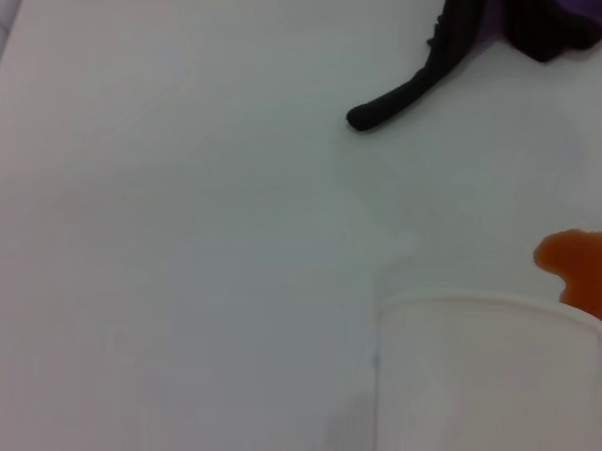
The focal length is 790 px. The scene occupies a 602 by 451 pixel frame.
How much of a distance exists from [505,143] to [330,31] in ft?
0.398

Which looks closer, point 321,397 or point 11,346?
point 321,397

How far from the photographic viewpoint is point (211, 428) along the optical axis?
1.041ft

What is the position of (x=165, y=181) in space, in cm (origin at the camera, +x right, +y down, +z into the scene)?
(-6.7, -2.2, 39.6)

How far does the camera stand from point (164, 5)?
0.469 m

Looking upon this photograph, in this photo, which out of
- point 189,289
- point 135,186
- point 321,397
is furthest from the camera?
point 135,186

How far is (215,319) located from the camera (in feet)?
1.127

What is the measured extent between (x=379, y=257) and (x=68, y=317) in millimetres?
150

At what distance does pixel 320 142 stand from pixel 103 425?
15.8 centimetres

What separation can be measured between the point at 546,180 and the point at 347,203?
85 mm

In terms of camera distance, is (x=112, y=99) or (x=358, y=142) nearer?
(x=358, y=142)

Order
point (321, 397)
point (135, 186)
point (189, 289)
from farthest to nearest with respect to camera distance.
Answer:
point (135, 186)
point (189, 289)
point (321, 397)

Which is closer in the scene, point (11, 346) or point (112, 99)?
point (11, 346)

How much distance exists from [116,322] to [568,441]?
8.17 inches

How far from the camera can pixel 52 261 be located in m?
0.395

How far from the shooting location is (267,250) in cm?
35.3

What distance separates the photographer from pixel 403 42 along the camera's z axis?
388mm

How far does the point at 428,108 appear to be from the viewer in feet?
1.184

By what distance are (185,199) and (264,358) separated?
0.099 meters

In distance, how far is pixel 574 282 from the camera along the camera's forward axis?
0.962 feet

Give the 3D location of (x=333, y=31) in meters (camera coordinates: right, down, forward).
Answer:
(0.017, -0.100, 0.409)

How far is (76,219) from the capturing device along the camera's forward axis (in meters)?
0.405

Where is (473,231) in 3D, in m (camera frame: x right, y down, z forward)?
(0.070, 0.003, 0.319)
